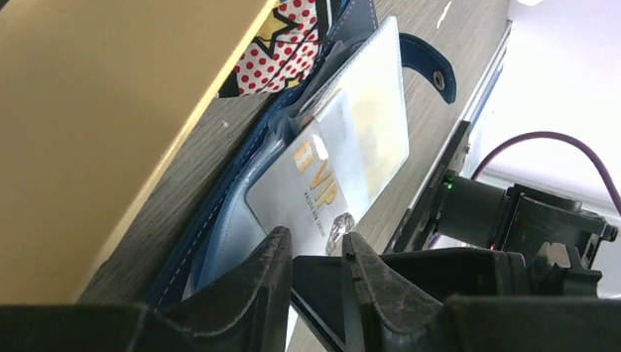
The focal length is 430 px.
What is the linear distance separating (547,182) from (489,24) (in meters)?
0.358

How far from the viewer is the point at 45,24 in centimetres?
7.1

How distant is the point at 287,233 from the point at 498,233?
0.310 m

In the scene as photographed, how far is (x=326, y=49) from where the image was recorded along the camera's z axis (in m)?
0.161

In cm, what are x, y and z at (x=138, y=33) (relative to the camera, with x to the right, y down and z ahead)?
(-2.7, -2.2, 6.8)

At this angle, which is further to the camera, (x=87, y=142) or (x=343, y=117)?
(x=343, y=117)

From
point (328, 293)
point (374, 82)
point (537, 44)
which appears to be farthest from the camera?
point (537, 44)

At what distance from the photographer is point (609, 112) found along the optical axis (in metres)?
0.599

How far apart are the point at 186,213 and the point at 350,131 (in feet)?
0.266

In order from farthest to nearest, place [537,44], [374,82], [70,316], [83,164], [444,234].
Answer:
[537,44] > [444,234] > [374,82] > [83,164] > [70,316]

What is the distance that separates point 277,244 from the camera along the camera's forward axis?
12.0 cm

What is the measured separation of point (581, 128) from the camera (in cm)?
63.8

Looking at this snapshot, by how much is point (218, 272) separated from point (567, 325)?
118 mm

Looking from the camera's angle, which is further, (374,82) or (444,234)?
(444,234)

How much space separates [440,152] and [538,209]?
0.363 feet

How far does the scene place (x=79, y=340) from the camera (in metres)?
0.032

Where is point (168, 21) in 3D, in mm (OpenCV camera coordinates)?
(-22, -24, 68)

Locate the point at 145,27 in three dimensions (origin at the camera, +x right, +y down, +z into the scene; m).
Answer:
(-0.026, -0.023, 0.068)

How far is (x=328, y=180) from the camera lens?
0.583ft

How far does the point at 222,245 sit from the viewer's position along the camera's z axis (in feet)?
0.442

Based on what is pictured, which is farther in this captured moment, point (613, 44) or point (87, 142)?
point (613, 44)

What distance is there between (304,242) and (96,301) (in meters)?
0.086

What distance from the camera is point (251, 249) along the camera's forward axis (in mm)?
149
